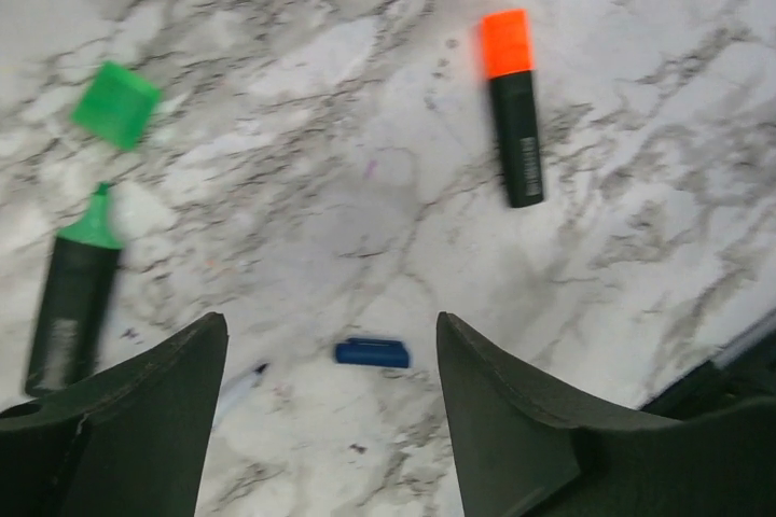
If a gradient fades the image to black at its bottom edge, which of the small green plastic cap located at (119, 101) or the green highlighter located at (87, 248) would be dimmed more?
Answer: the green highlighter
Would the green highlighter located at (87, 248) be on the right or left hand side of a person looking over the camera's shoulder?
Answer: left
